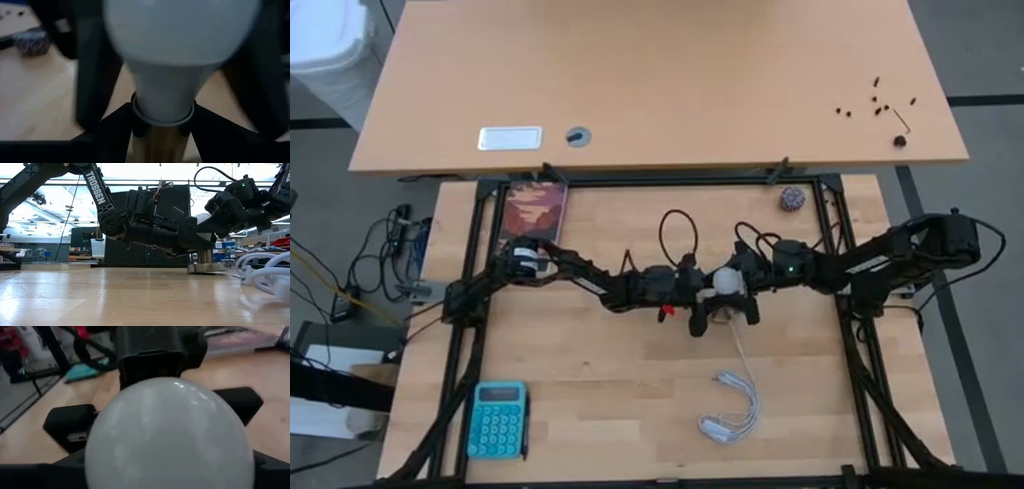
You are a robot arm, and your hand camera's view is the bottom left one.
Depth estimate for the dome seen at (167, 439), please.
approximately 5.6 centimeters
